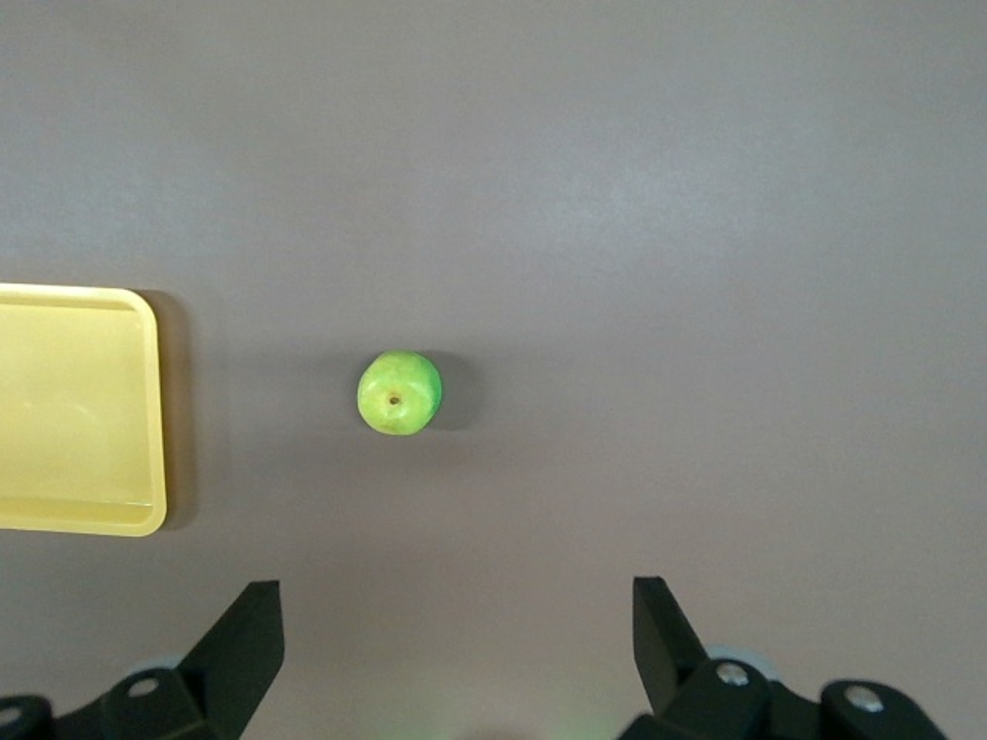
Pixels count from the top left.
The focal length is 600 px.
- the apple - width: 7.8 cm
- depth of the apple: 54.7 cm
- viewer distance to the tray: 60.6 cm
